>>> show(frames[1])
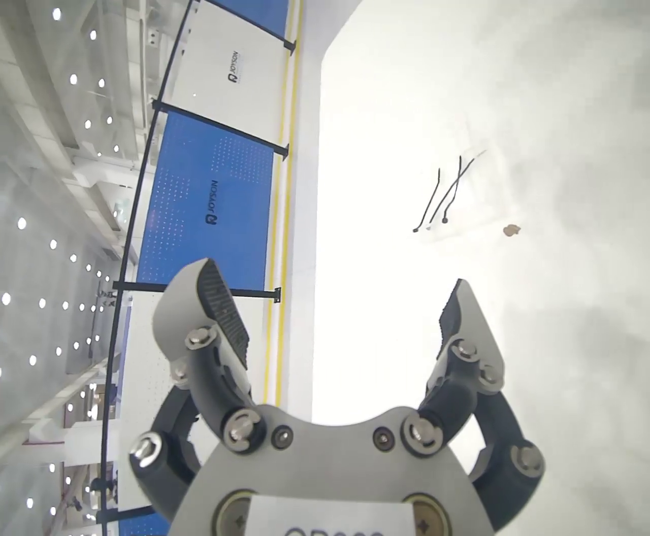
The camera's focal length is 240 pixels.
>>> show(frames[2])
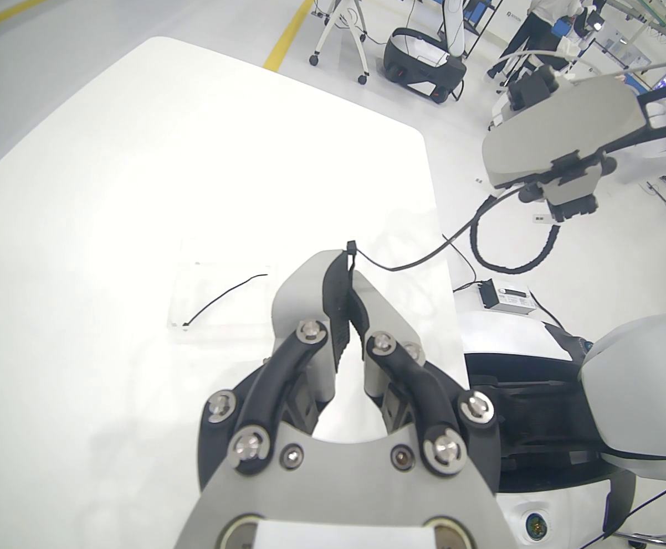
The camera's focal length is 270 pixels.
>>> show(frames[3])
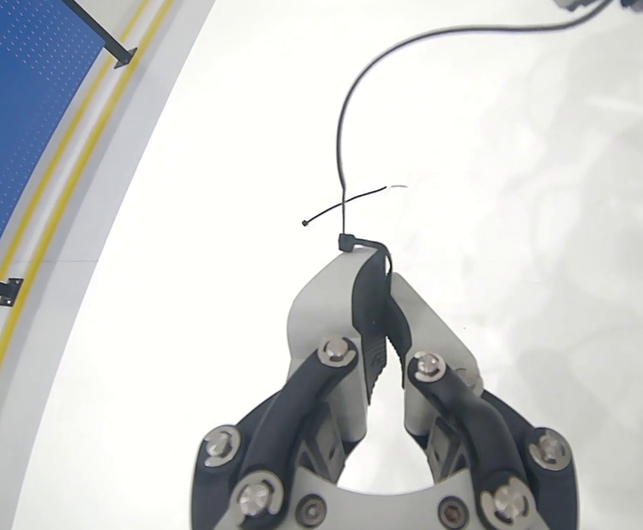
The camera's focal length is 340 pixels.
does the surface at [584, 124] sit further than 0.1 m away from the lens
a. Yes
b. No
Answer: a
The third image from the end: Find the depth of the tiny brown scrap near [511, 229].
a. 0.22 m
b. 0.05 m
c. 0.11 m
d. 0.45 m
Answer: a
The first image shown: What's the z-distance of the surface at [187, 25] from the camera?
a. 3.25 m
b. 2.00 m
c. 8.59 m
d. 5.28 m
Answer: b
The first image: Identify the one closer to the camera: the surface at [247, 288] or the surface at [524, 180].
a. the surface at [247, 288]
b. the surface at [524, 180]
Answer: b
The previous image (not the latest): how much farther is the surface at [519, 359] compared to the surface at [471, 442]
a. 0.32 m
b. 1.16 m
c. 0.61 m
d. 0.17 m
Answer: c
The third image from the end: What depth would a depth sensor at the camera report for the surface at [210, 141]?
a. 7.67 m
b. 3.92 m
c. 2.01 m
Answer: c
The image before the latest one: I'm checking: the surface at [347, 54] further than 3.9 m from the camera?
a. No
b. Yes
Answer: a
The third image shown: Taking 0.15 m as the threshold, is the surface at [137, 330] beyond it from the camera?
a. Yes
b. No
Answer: a
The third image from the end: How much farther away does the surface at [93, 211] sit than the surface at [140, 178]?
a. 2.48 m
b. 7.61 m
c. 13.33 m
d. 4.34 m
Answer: a
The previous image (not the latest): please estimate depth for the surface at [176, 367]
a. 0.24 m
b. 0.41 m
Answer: a
